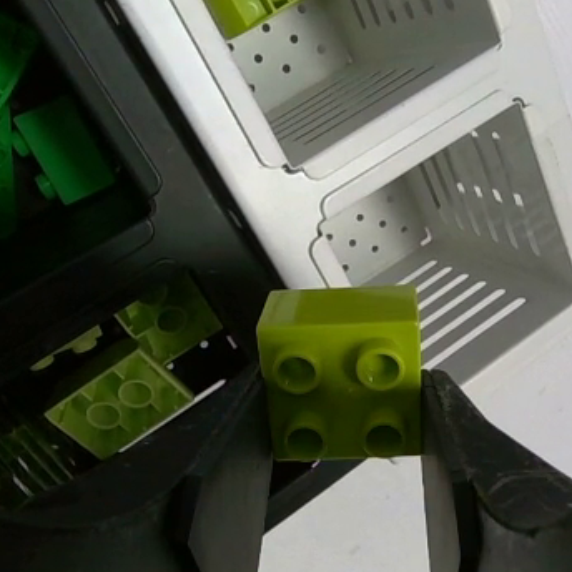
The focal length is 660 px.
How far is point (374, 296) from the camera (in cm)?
14.5
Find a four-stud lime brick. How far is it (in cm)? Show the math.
Position in the image: (341, 374)
Endpoints: (336, 289), (344, 459)
Size in the image = sqrt((344 - 336)**2 + (459 - 289)**2) = 170 px
Actual size ~ 3.7 cm
Distance from the camera = focal length * actual size / size in the image = 660 * 3.7 / 170 = 14.4 cm
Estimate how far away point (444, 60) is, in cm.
20.0
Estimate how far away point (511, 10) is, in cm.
18.9
